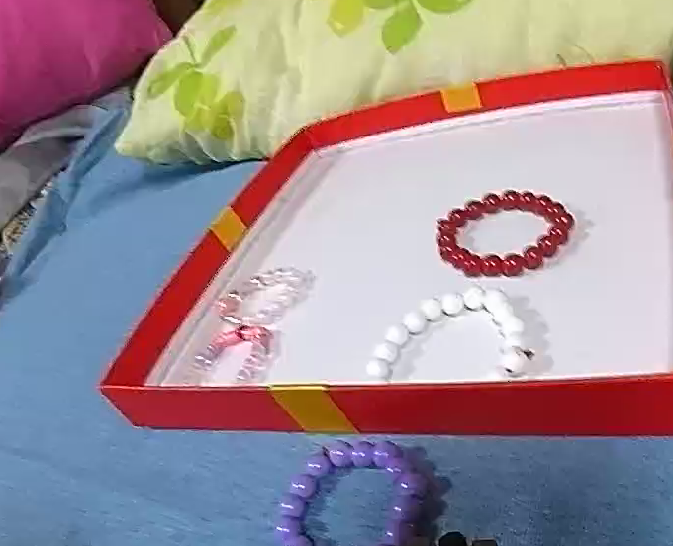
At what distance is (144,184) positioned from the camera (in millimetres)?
658

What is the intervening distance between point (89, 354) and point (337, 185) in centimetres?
20.3

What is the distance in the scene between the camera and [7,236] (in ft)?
2.359

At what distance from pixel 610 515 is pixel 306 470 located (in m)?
0.112

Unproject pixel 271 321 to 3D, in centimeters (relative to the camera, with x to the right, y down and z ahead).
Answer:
(-3.3, 2.4, 31.1)

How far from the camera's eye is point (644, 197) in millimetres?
266

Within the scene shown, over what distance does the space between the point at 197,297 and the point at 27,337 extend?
0.758ft

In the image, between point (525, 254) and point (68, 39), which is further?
point (68, 39)

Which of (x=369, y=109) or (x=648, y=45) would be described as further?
(x=369, y=109)

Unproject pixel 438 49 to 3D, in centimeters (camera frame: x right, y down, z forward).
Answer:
(6.6, -16.1, 41.0)

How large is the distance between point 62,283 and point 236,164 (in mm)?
197

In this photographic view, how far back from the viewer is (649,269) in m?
0.228

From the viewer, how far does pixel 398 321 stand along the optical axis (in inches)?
10.50

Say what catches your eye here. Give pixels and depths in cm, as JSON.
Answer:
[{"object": "red cardboard tray", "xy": [503, 409], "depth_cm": 18.7}]

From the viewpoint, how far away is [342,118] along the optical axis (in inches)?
17.81

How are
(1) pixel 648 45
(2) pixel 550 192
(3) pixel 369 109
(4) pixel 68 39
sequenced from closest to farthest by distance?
(2) pixel 550 192, (1) pixel 648 45, (3) pixel 369 109, (4) pixel 68 39

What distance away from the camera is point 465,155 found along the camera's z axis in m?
0.369

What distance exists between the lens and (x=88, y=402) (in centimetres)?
34.5
